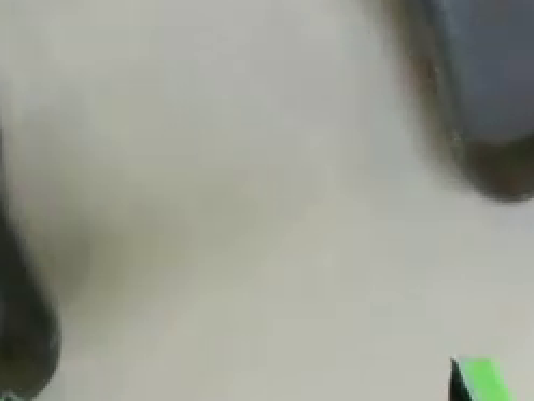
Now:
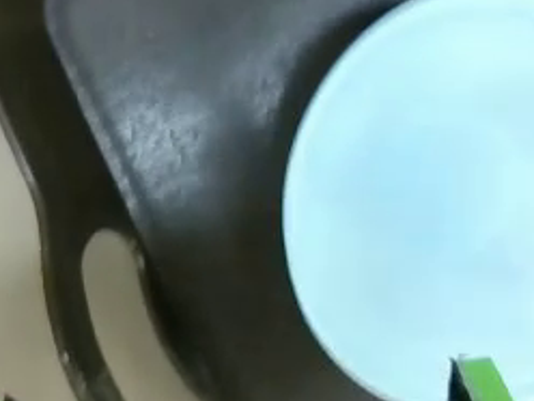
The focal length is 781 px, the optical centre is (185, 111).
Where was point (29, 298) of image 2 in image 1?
out of view
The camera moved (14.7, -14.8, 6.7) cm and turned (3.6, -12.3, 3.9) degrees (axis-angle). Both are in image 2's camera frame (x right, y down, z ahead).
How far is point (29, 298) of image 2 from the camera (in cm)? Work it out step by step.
Match in image 1: out of view, so can't triangulate
Estimated depth ≈ 24.1 cm
